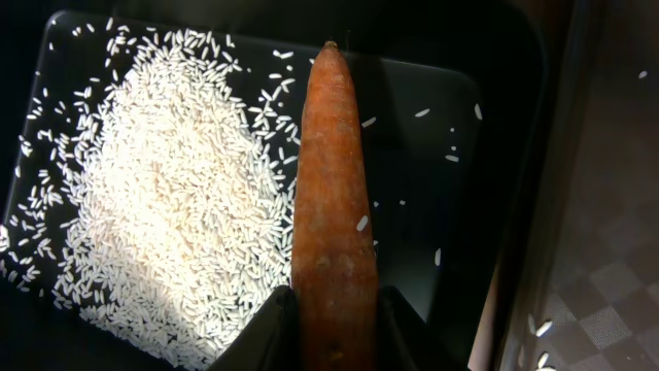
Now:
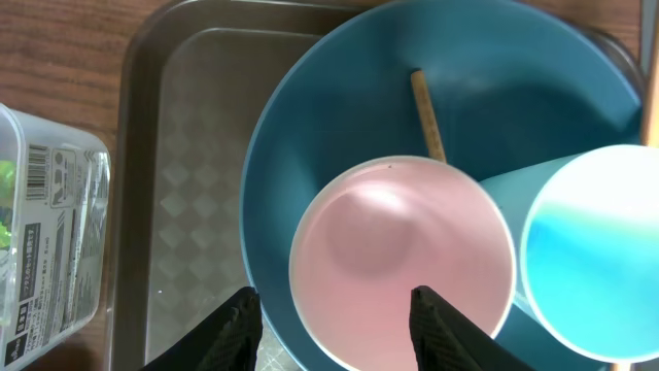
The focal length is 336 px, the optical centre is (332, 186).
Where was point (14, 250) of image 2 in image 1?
out of view
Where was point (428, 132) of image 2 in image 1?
out of view
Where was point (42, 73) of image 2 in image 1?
out of view
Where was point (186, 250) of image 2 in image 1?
out of view
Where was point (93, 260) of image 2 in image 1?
out of view
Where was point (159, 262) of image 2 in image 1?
out of view
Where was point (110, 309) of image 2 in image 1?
out of view
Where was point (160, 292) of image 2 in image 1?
out of view
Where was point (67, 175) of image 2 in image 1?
out of view
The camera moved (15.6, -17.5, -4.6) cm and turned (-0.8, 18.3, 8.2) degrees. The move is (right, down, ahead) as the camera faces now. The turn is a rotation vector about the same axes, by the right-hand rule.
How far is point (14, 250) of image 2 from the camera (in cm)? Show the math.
Same point in image 1: out of view, so can't triangulate
Depth by eye ≈ 12.9 cm
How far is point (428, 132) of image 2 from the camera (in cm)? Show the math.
Same point in image 1: out of view, so can't triangulate
Depth by eye ≈ 18.2 cm
